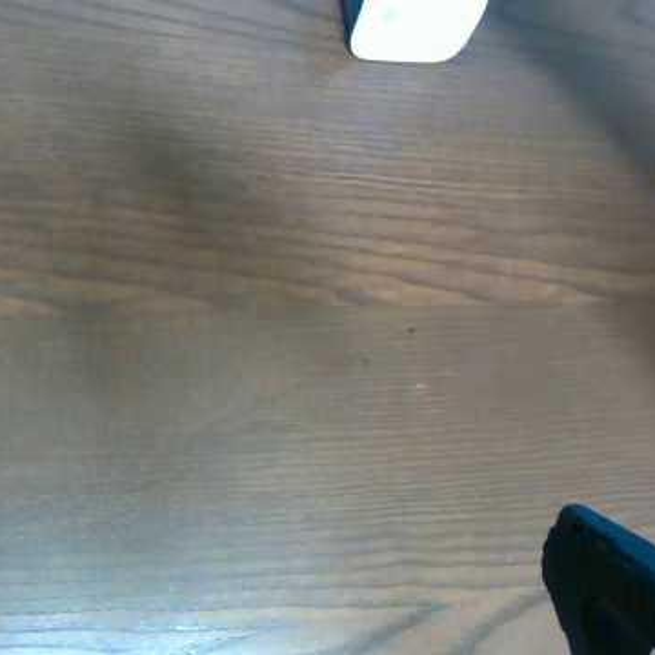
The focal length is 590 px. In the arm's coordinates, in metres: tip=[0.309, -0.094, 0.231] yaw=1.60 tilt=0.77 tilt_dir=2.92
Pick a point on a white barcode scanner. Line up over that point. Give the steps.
White barcode scanner: at (404, 30)
Spot straight below the gripper: (156, 512)
Gap right in the picture ≈ 0.146 m
Gap up in the picture ≈ 0.317 m
Picture right, in the arm's axes = (cos(yaw), sin(yaw)) = (cos(1.60), sin(1.60)) = (-0.029, 1.000)
Picture up, in the arm's axes = (-sin(yaw), cos(yaw)) = (-1.000, -0.029)
Move = gap right × picture right + gap up × picture up = 0.146 × (-0.029, 1.000) + 0.317 × (-1.000, -0.029) = (-0.321, 0.137) m
Goal = tip + move = (0.309, -0.094) + (-0.321, 0.137) = (-0.012, 0.043) m
Distance to move = √((-0.321)² + 0.137²) = 0.349 m
Lined up to begin with (within 0.02 m)? 0.349 ≥ 0.02, so no
